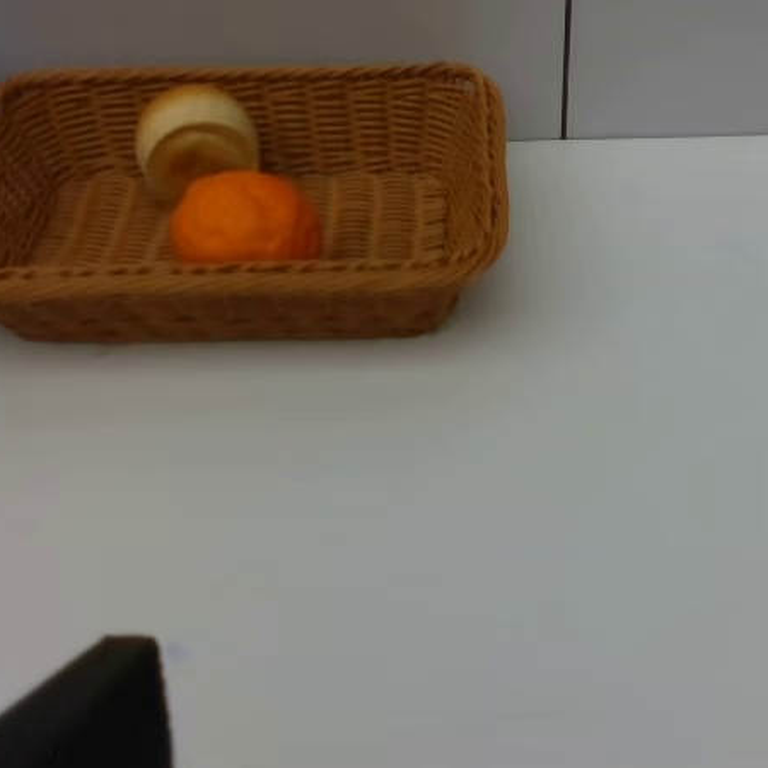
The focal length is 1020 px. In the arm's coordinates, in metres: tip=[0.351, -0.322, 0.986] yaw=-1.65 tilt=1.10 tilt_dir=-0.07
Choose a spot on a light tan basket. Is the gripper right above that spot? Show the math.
Light tan basket: at (209, 308)
Where the gripper would land: below the image
Error right in the image ≈ -0.151 m
Error up in the image ≈ 0.319 m
Image right, in the arm's axes = (cos(yaw), sin(yaw)) = (cos(-1.65), sin(-1.65)) = (-0.079, -0.997)
Image up, in the arm's axes = (-sin(yaw), cos(yaw)) = (0.997, -0.079)
Move = error right × image right + error up × image up = -0.151 × (-0.079, -0.997) + 0.319 × (0.997, -0.079) = (0.330, 0.125) m
Target = tip + move = (0.351, -0.322) + (0.330, 0.125) = (0.681, -0.197) m
Length of the move = √(0.330² + 0.125²) = 0.353 m
Lined up (within 0.02 m)? 0.353 ≥ 0.02, so no
